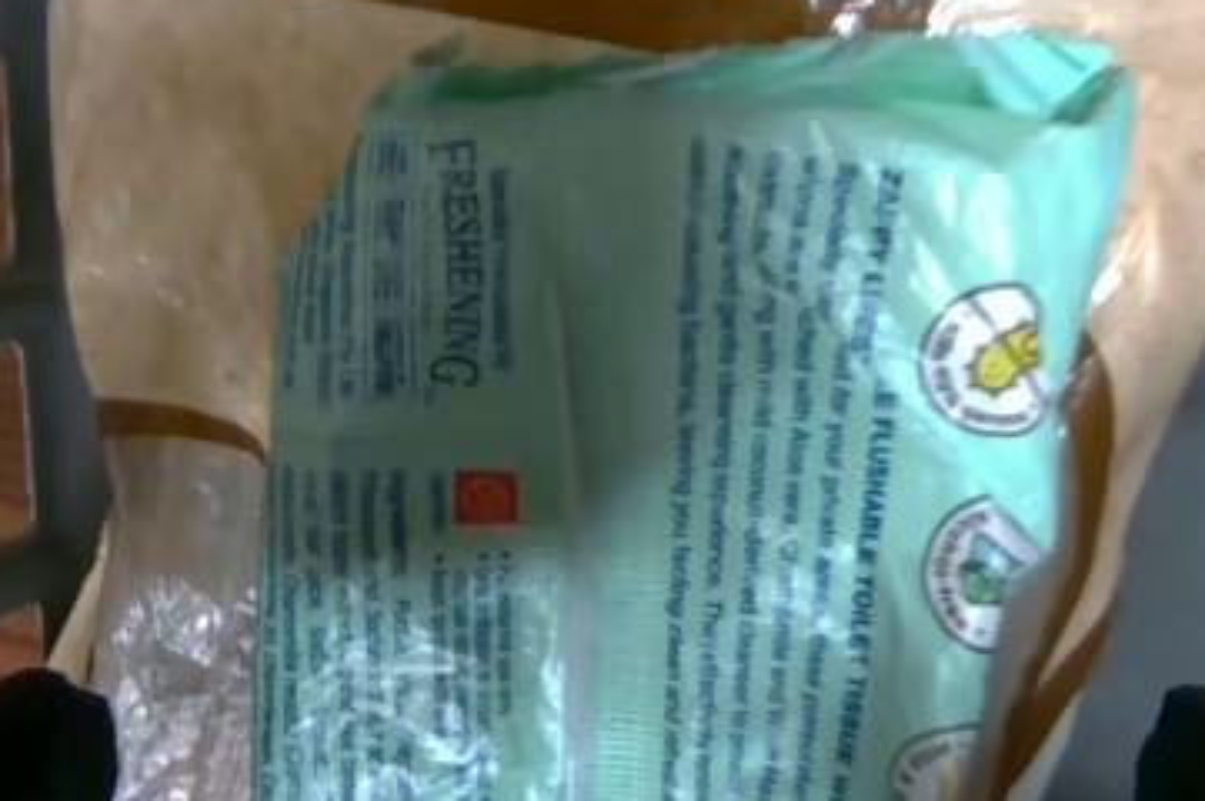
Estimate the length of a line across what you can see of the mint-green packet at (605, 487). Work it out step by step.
True span ≈ 6.7 cm
Edge pixels: (273, 474), (1057, 505)
Span in the image = sqrt((1057 - 273)^2 + (505 - 474)^2) = 785 px
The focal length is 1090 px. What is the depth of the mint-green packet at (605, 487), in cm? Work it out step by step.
Depth = focal length * true span / span in the image = 1090 * 6.7 / 785 = 9.3 cm
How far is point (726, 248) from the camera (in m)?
0.086
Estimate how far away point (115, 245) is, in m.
0.112
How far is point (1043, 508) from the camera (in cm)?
8.9
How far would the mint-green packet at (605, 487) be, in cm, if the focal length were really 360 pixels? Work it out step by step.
Depth = focal length * true span / span in the image = 360 * 6.7 / 785 = 3.1 cm
